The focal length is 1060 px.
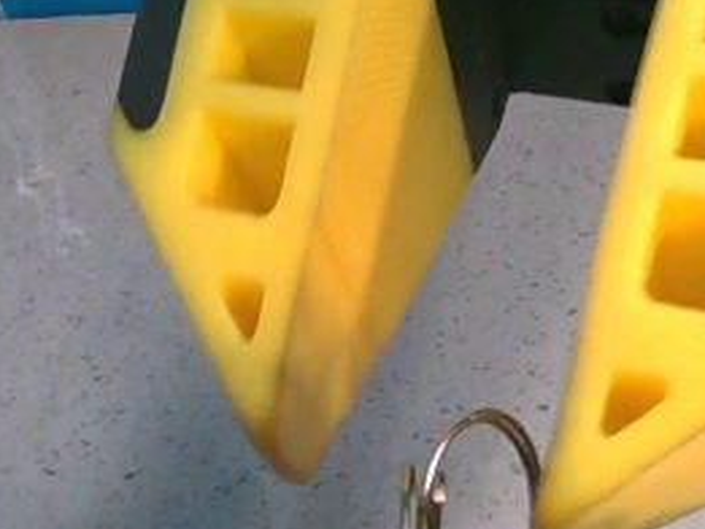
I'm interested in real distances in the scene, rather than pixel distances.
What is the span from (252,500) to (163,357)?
0.091 metres

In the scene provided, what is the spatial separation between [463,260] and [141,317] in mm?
135

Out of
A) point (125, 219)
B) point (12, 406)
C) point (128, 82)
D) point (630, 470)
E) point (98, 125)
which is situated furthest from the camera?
point (98, 125)

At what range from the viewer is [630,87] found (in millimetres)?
153

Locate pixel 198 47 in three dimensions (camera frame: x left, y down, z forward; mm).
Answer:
(16, -22, 108)

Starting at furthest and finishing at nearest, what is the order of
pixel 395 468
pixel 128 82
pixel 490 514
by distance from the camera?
pixel 395 468
pixel 490 514
pixel 128 82

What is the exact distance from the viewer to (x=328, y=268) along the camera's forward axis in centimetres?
10.6

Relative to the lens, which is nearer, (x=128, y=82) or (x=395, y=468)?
(x=128, y=82)

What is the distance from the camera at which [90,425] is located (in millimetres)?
392

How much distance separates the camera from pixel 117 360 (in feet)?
1.378

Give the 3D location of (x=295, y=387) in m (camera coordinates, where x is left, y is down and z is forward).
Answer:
(0.005, 0.012, 0.103)

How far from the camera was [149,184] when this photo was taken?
0.107m

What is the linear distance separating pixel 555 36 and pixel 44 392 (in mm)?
313

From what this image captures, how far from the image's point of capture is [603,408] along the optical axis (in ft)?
0.293

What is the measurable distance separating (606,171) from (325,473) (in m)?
0.198

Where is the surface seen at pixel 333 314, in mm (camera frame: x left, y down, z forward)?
(2, 5, 109)

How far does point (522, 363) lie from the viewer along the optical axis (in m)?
0.372

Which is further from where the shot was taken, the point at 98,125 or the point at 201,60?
the point at 98,125

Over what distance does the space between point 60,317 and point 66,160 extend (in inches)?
5.55

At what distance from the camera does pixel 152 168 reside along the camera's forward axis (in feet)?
0.351

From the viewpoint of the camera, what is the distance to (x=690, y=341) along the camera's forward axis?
87 mm

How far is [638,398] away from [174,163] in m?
0.050

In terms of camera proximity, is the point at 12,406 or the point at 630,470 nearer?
the point at 630,470
